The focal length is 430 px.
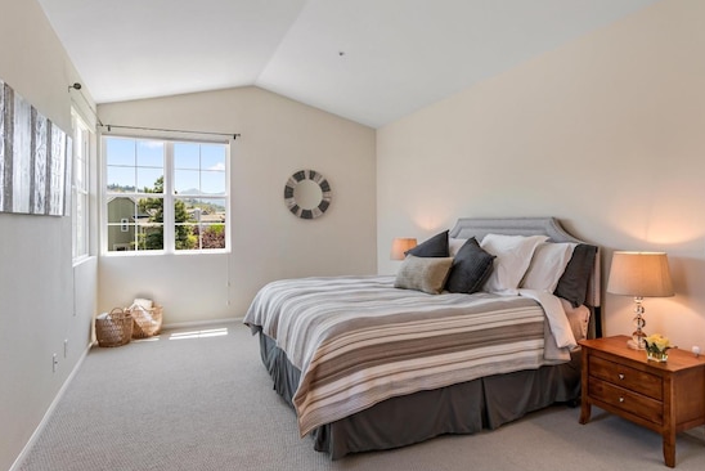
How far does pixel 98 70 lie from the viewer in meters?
3.92

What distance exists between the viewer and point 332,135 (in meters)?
5.94

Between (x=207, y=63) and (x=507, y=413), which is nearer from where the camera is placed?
(x=507, y=413)

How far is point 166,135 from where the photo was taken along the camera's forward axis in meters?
5.16

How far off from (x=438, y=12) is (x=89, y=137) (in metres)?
3.83

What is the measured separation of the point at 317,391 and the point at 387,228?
3901 mm

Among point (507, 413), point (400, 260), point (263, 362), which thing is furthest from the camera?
point (400, 260)

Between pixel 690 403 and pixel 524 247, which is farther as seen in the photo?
pixel 524 247

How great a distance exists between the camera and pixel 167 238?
5.27 m

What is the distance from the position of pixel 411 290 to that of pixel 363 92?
2637mm

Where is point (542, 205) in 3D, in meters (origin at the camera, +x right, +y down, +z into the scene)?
(1.57, -0.25, 3.55)

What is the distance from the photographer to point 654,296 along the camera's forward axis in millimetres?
2380

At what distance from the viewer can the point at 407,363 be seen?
2.40m

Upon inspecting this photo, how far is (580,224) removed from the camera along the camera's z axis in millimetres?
3219

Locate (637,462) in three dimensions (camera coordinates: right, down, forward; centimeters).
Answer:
(147, 117, 225)

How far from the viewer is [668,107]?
8.62ft

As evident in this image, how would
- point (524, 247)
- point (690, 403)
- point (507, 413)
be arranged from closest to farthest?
point (690, 403), point (507, 413), point (524, 247)

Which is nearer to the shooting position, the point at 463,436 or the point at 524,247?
the point at 463,436

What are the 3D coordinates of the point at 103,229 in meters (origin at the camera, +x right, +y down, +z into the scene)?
(-2.82, -0.07, 4.97)

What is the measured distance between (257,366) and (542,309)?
2401 mm

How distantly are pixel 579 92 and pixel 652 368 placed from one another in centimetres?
202

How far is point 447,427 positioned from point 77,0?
3475mm

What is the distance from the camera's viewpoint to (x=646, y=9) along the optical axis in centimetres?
271
